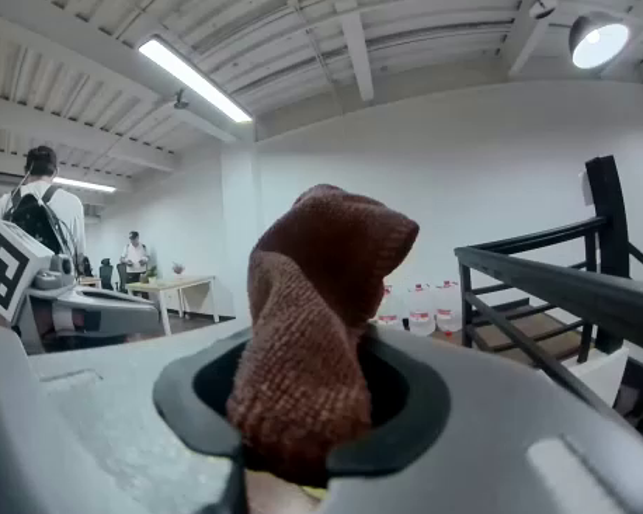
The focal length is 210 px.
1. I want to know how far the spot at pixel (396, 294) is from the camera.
2.43 m
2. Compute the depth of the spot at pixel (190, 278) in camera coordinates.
3.03 m
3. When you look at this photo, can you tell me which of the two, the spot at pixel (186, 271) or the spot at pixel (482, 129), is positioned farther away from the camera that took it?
the spot at pixel (186, 271)
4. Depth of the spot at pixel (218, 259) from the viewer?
3.12 m
